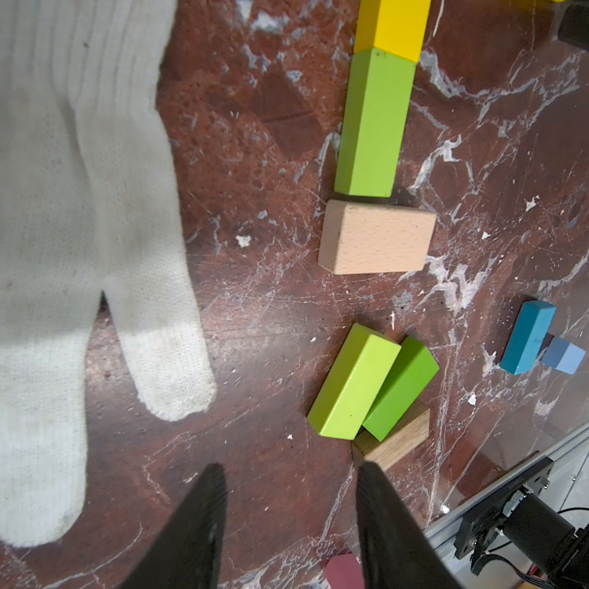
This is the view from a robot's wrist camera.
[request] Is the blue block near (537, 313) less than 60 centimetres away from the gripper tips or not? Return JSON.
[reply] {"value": true}
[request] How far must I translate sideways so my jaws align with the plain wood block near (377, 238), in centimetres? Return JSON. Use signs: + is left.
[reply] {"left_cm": -4.0}
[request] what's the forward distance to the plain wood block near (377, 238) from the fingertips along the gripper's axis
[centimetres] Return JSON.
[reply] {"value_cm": 8.5}
